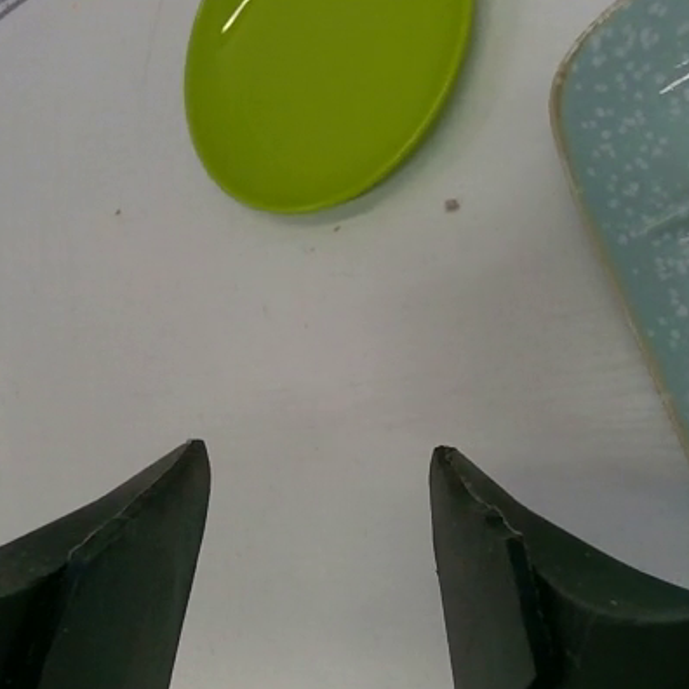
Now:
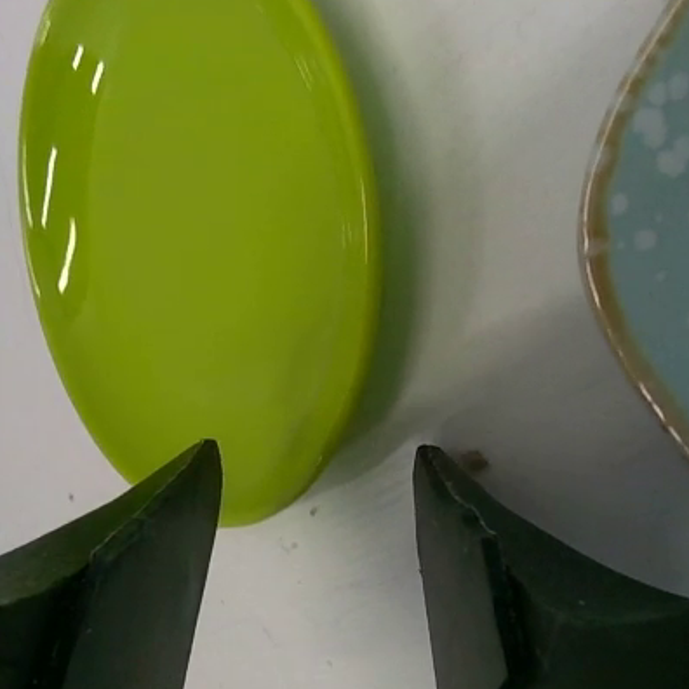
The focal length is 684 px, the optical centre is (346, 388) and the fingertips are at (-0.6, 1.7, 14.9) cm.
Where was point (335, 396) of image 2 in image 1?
[387, 153]
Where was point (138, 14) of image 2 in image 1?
out of view
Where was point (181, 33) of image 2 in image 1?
out of view
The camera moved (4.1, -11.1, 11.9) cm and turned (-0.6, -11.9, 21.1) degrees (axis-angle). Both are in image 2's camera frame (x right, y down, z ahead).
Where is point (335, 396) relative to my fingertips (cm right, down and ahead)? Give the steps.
Same point in image 1: (387, 153)
Lens distortion: small
With the camera's turn undone = (387, 153) rotated by (0.6, 11.9, -21.1) degrees = (438, 115)
Parallax in y = 115 − 396 = -281 px
Pixels from centre = 115 − 388 = -273 px
Depth = (focal length × move down − pixels from centre × move ahead) ÷ parallax = (684 × (-11.1) − (-273) × 11.9) ÷ (-281) = (-7592.4 − (-3248.7)) ÷ (-281) = -4343.7 ÷ (-281) = 15.5 cm
Right of the camera = (x − centre x) × depth ÷ focal length = (335 − 346) × 15.5 ÷ 684 = -0.2 cm
Down from the camera = (y − centre y) × depth ÷ focal length = (396 − 388) × 15.5 ÷ 684 = 0.2 cm
From the fingertips = (right, down, depth) − fingertips = (-0.2, 0.2, 15.5) − (-0.6, 1.7, 14.9) = (0.4, -1.5, 0.6) cm
Between the fingers? maybe
